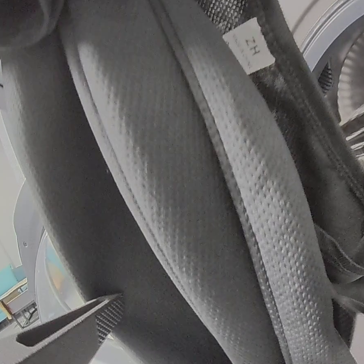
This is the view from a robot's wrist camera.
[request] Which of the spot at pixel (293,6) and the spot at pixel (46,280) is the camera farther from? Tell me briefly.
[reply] The more distant is the spot at pixel (46,280).
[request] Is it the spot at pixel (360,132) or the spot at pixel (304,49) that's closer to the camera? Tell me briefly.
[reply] The spot at pixel (304,49), it seems.
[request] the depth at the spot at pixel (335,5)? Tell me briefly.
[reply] About 11.1 cm.
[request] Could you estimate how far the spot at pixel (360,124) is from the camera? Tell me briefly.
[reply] The spot at pixel (360,124) sits about 35.0 cm away.
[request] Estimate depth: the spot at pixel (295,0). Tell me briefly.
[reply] Depth: 13.9 cm.
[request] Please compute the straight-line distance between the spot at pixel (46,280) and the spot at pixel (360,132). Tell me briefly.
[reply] Around 67.7 cm.
